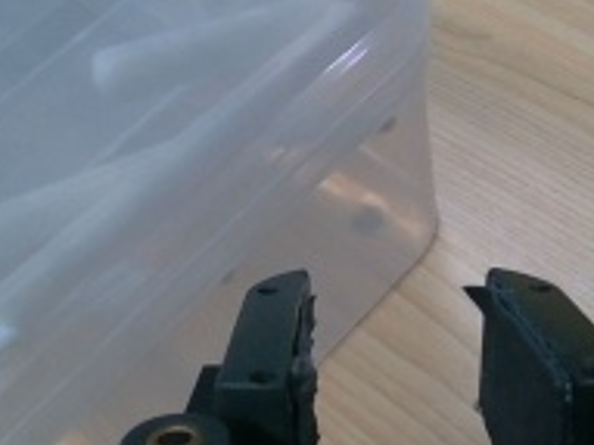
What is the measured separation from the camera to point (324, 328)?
0.231m

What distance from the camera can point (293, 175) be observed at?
161 millimetres

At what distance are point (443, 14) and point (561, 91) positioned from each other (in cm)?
7.2

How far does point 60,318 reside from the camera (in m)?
0.140

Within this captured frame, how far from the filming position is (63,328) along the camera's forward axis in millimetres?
141

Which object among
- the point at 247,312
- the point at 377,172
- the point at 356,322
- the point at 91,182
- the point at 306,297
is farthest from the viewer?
the point at 356,322

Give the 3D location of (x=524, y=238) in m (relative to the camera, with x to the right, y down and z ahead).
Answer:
(0.084, 0.006, 0.246)

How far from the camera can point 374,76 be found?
16.5 cm

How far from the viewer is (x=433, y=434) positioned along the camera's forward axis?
0.216m

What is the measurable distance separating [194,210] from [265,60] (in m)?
0.036

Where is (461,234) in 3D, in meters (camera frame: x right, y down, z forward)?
(0.063, 0.005, 0.253)

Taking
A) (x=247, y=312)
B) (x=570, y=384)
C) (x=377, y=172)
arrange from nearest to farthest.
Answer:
(x=570, y=384), (x=247, y=312), (x=377, y=172)

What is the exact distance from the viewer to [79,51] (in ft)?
0.432

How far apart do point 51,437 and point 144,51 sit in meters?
0.085

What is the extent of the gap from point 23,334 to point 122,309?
0.067ft

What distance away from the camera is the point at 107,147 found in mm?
139

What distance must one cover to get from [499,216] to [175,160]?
0.490ft

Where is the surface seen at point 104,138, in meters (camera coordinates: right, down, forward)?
(-0.038, -0.016, 0.138)

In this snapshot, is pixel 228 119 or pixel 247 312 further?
pixel 228 119

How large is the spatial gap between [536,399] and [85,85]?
0.100 metres

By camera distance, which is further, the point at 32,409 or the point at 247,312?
the point at 32,409

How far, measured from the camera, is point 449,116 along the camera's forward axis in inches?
11.21

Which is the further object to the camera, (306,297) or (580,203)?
(580,203)
